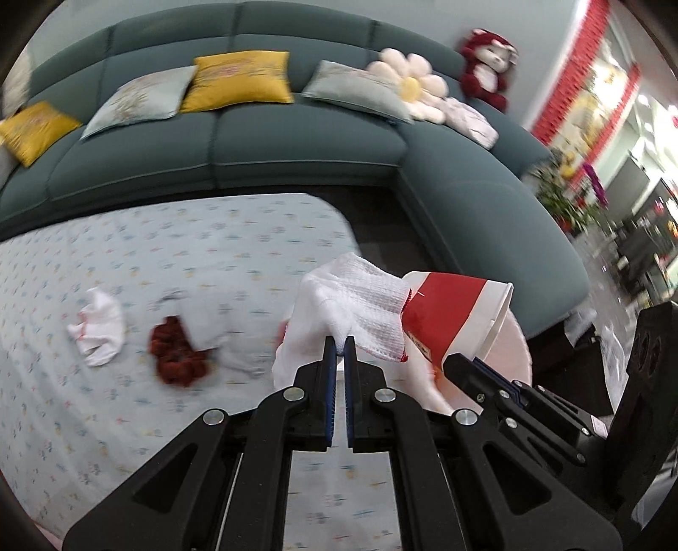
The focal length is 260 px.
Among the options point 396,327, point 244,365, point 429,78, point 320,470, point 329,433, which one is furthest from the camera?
point 429,78

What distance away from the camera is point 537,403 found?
0.12 m

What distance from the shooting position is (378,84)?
2.757 ft

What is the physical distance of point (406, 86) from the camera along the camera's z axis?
1.09m

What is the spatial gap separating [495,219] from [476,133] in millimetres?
815

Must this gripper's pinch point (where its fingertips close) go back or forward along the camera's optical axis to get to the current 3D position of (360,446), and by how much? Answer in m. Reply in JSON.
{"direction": "back", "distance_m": 0.066}

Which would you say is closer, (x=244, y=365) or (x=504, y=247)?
(x=244, y=365)

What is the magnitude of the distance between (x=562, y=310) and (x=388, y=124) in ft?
3.18

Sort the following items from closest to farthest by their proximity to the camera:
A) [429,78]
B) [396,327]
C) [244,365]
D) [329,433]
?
[329,433]
[396,327]
[244,365]
[429,78]

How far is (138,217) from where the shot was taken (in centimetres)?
35.2

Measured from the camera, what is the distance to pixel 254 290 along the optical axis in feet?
1.08

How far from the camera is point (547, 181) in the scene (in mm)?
1315

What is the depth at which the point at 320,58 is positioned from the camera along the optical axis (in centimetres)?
94.2

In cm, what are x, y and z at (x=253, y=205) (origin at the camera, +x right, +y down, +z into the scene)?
(-15.0, -12.1, 42.5)

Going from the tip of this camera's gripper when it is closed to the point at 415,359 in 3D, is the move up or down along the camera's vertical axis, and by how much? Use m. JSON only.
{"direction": "down", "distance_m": 0.062}

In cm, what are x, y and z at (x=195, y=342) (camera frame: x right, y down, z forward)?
(-14.6, 6.8, 23.1)

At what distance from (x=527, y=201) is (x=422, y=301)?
99.7 centimetres

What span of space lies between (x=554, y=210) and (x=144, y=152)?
2.20m

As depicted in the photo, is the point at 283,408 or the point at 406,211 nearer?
the point at 283,408

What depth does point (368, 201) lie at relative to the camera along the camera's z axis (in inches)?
48.32

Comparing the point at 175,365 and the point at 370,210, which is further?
the point at 370,210

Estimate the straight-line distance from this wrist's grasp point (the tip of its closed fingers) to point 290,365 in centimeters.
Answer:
3.3

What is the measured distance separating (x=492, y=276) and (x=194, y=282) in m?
0.65

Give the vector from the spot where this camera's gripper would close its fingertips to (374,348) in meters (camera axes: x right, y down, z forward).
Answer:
(0.018, 0.004, 0.003)

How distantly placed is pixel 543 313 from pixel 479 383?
65.4 centimetres

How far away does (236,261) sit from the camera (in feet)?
1.15

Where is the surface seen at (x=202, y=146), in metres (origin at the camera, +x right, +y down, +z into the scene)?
(-0.424, -0.399, 0.656)
